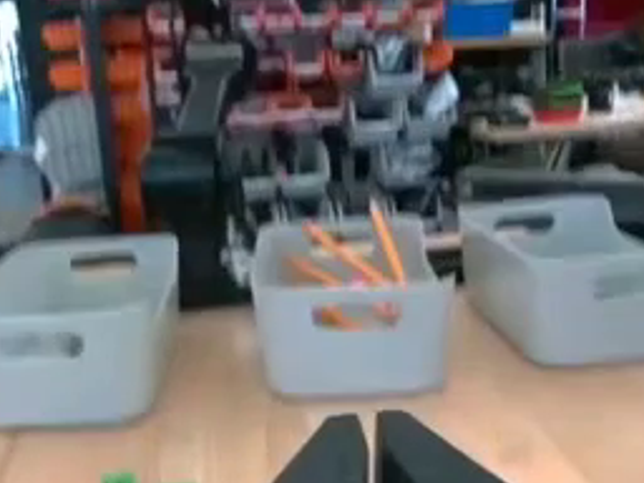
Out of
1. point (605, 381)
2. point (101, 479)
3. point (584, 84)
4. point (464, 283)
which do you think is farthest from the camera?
point (584, 84)

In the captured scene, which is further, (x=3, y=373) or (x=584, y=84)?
(x=584, y=84)

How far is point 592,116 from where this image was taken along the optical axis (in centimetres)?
252.4

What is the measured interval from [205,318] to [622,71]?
2.438m

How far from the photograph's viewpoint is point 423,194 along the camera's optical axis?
95.58 inches

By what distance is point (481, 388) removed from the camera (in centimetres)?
55.7

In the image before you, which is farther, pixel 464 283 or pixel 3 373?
pixel 464 283

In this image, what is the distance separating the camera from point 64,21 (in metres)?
2.673

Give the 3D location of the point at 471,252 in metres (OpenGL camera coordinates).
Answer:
(0.125, -0.011, -0.696)

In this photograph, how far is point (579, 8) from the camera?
4.460 meters

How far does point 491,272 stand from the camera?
648 millimetres

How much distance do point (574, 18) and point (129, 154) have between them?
2.777m

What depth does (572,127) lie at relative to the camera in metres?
2.447

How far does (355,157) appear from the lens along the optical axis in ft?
7.882

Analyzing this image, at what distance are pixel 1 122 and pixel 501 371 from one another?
16.381ft

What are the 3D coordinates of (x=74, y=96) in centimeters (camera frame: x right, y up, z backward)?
(-84.6, 48.8, -277.8)

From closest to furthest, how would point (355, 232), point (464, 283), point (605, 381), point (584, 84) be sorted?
point (605, 381) → point (355, 232) → point (464, 283) → point (584, 84)

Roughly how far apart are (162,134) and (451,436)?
0.391 metres

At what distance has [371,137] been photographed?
2.348 meters

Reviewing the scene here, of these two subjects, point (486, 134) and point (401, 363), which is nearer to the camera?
point (401, 363)

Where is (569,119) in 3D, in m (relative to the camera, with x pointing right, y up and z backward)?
(0.736, 0.358, -2.498)

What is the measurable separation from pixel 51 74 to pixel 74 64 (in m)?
0.096

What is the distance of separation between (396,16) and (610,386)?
6.384 ft
